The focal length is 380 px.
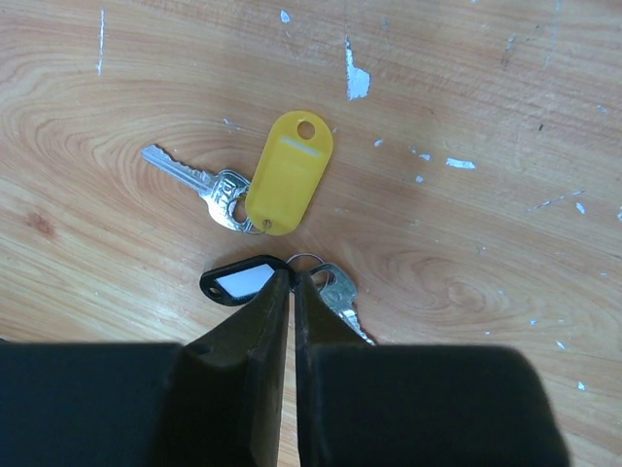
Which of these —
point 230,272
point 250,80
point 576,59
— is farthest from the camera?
point 230,272

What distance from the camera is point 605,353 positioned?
13.4cm

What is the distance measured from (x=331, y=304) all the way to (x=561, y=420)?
0.344ft

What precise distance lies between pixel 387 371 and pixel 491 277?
0.384 feet

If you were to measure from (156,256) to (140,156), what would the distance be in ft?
0.159

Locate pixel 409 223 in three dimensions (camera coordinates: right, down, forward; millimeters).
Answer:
(36, -3, 133)

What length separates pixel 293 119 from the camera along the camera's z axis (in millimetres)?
125

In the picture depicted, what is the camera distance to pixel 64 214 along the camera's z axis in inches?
7.18

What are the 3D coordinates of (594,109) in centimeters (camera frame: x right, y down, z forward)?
(7.8, -3.3, 10.2)

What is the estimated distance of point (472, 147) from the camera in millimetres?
116

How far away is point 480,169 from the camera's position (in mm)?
118

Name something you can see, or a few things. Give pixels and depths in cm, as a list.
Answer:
- yellow tag (289, 173): 13.3 cm
- silver key (340, 295): 15.4 cm
- black tag (238, 283): 16.3 cm

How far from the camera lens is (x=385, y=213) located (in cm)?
13.4

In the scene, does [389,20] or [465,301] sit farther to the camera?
[465,301]

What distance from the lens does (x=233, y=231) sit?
157 mm

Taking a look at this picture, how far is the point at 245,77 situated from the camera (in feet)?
0.414

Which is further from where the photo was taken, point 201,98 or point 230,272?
point 230,272

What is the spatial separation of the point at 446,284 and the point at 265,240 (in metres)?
0.072
